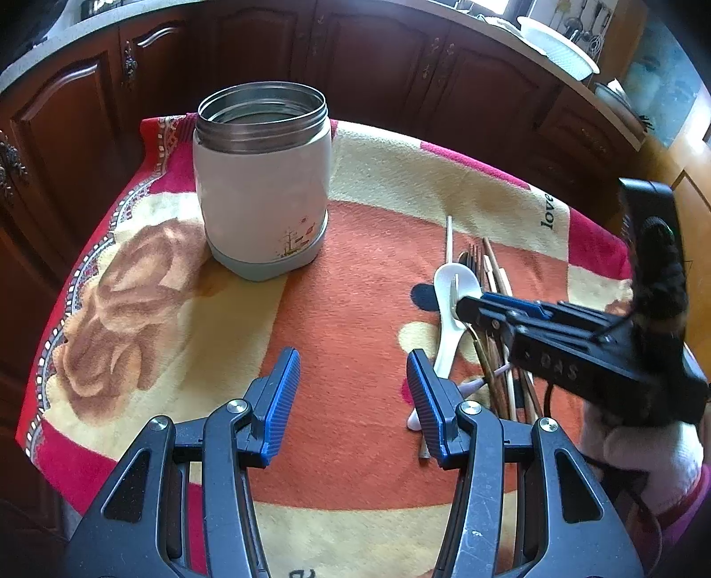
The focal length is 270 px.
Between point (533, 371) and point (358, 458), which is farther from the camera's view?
point (358, 458)

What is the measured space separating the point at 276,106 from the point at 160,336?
0.190 metres

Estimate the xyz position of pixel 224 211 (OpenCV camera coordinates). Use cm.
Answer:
(-8.2, -5.1, 15.7)

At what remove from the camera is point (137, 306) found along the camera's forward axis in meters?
0.178

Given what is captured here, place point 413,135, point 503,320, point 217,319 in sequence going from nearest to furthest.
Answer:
point 503,320 → point 217,319 → point 413,135

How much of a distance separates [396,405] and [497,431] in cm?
12.4

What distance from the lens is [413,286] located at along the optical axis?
238 millimetres

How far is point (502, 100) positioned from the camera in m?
0.649

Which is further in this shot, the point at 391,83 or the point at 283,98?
the point at 391,83

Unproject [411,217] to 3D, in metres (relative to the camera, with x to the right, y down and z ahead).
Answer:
(0.061, -0.077, 0.271)

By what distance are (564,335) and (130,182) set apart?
455mm

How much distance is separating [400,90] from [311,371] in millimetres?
915

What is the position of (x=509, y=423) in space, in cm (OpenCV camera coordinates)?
(5.4, 4.5, 7.4)

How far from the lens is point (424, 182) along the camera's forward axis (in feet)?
0.902

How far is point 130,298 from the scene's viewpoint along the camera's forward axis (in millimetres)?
180

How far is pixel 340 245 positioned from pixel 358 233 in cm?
2.4

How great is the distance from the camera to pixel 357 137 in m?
0.264

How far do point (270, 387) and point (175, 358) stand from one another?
0.126 metres

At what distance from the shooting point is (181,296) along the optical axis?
191 millimetres

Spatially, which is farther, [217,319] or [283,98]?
[217,319]

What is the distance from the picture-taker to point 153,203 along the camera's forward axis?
0.236 m

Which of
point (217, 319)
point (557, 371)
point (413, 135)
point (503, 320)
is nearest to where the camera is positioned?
point (557, 371)

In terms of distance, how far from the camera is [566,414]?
19.7 centimetres
